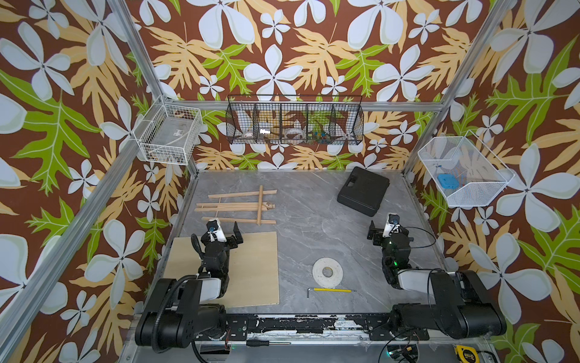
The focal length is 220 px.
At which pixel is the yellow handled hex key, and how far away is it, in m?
(313, 289), 0.837 m
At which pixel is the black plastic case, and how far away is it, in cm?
(363, 186), 109.6 cm
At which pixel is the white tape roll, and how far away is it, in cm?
(323, 281), 85.4 cm
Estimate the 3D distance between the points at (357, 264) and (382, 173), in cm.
58.2
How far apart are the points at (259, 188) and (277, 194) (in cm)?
9.3
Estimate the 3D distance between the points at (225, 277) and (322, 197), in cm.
61.6
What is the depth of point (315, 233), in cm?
99.5
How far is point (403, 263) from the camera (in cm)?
71.0
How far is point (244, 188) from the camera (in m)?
1.155
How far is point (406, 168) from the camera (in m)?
1.237
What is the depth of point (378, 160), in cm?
121.6
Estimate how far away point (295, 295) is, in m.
0.829
